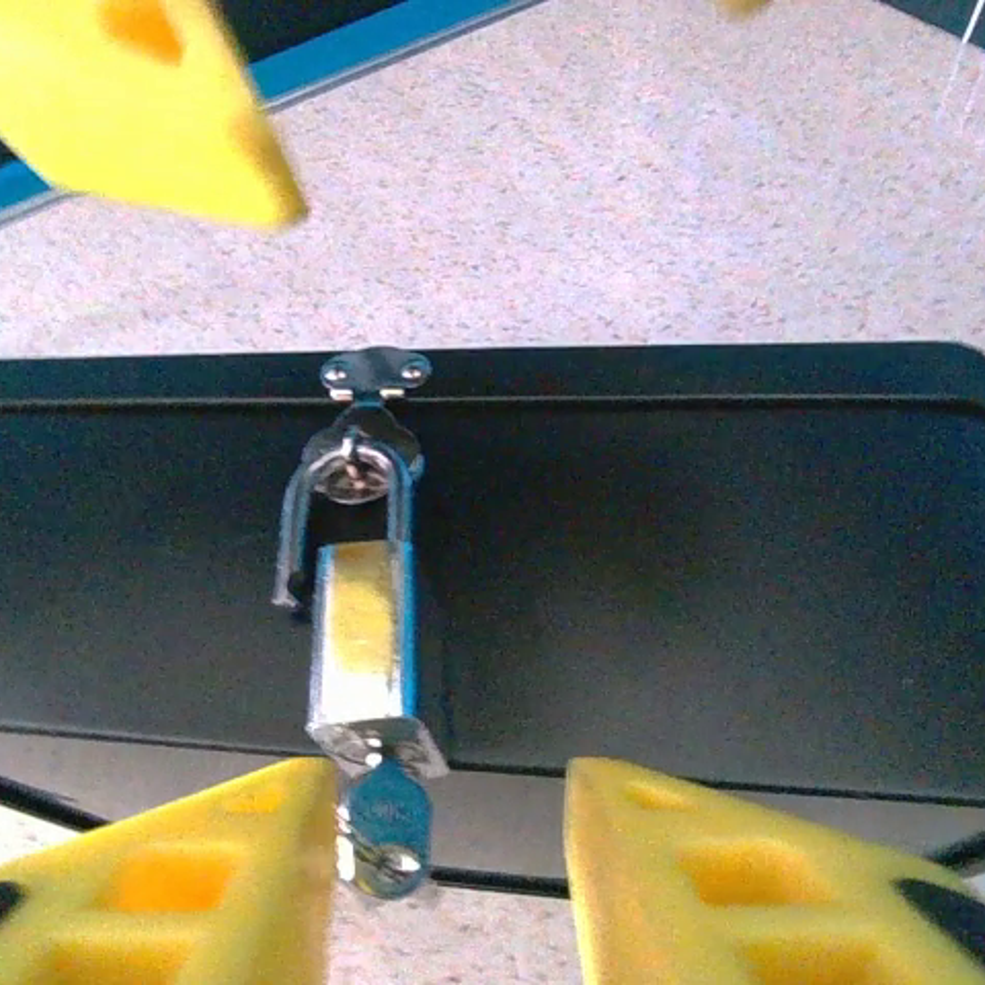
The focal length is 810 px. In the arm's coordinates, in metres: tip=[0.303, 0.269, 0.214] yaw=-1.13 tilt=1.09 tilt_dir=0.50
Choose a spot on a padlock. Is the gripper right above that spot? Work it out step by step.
Padlock: pixel (360, 653)
Where the gripper would land: (475, 855)
Error right in the picture ≈ -0.013 m
Error up in the picture ≈ 0.022 m
Picture right, in the arm's axes = (cos(yaw), sin(yaw)) = (cos(-1.13), sin(-1.13)) = (0.427, -0.904)
Picture up, in the arm's axes = (-sin(yaw), cos(yaw)) = (0.904, 0.427)
Move = error right × picture right + error up × picture up = -0.013 × (0.427, -0.904) + 0.022 × (0.904, 0.427) = (0.014, 0.021) m
Goal = tip + move = (0.303, 0.269) + (0.014, 0.021) = (0.317, 0.290) m
Distance to move = √(0.014² + 0.021²) = 0.025 m
Lined up (within 0.02 m)? 0.025 ≥ 0.02, so no
